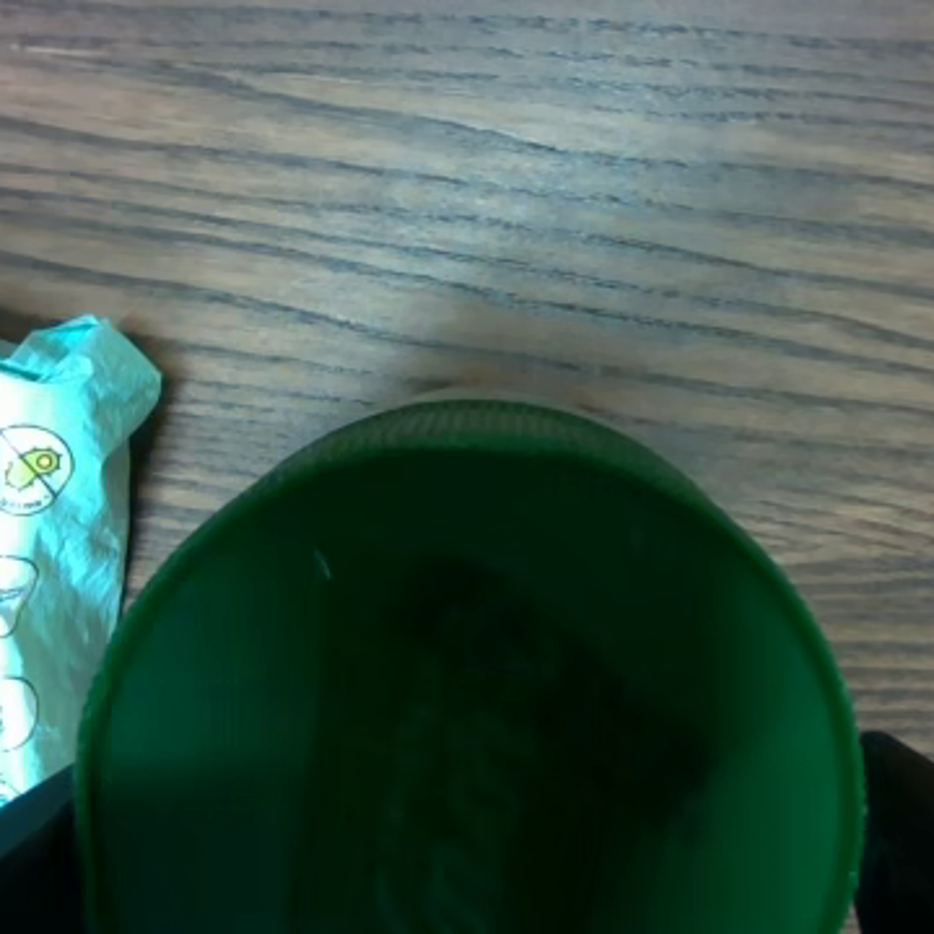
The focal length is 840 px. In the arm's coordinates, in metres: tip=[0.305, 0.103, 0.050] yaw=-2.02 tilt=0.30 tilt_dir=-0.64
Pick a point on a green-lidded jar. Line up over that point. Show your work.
Green-lidded jar: pixel (465, 717)
Going straight down, the gripper lands at: (517, 772)
Gap right in the image ≈ -0.006 m
Gap up in the image ≈ 0.018 m
Image right, in the arm's axes = (cos(yaw), sin(yaw)) = (cos(-2.02), sin(-2.02)) = (-0.434, -0.901)
Image up, in the arm's axes = (-sin(yaw), cos(yaw)) = (0.901, -0.434)
Move = gap right × image right + gap up × image up = -0.006 × (-0.434, -0.901) + 0.018 × (0.901, -0.434) = (0.019, -0.002) m
Target = tip + move = (0.305, 0.103) + (0.019, -0.002) = (0.324, 0.101) m
Length of the move = √(0.019² + (-0.002)²) = 0.019 m
Lined up already (within 0.02 m)? 0.019 < 0.02, so yes
